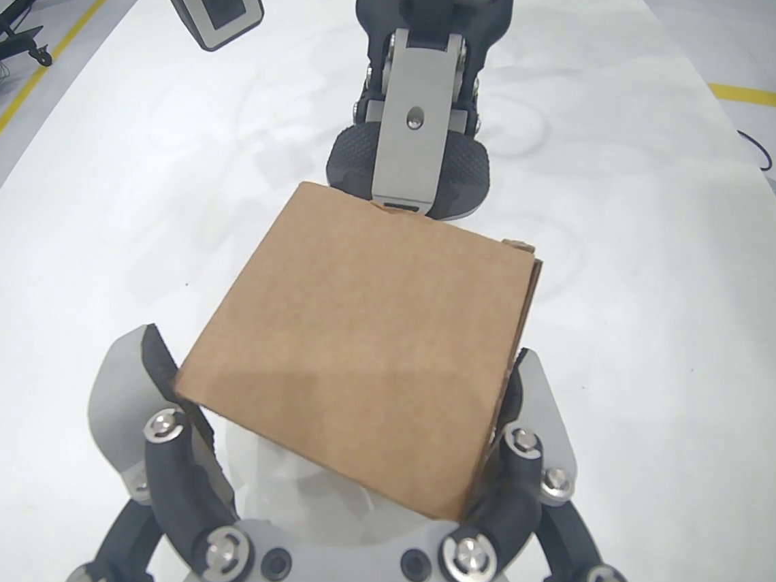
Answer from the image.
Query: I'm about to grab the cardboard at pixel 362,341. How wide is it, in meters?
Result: About 0.086 m
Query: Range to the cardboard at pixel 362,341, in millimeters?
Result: About 93 mm
